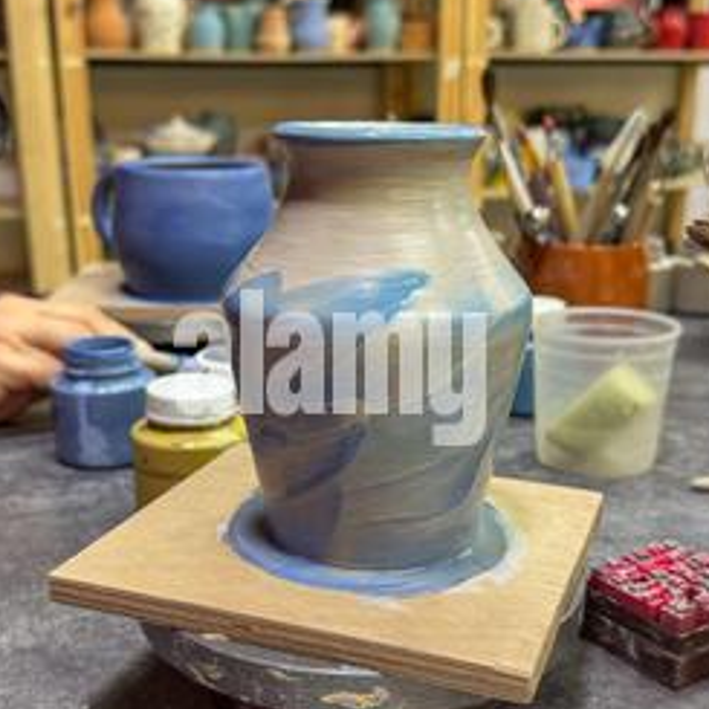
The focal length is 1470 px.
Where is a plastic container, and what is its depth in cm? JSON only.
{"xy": [603, 389], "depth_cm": 81.2}
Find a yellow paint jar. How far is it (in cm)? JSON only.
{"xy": [183, 429], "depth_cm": 73.3}
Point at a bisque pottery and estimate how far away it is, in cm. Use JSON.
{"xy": [374, 279], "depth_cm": 56.9}
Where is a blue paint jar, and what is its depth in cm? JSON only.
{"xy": [99, 403], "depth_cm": 83.3}
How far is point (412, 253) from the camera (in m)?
0.575
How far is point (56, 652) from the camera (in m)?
0.649
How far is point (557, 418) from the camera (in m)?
0.834
